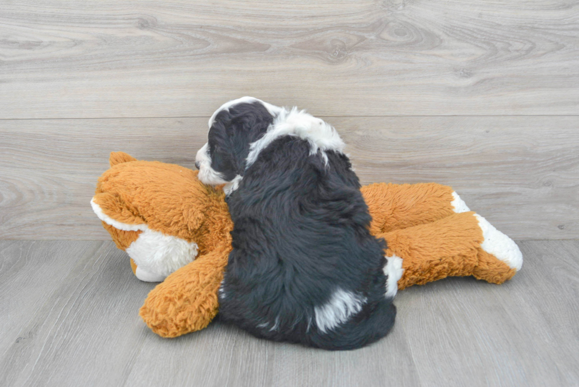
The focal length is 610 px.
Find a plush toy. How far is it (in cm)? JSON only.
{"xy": [203, 237], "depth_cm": 81.5}
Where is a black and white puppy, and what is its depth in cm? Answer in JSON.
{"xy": [296, 230], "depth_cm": 71.9}
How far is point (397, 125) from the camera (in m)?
0.917
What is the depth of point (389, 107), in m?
0.907
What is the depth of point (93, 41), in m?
0.885
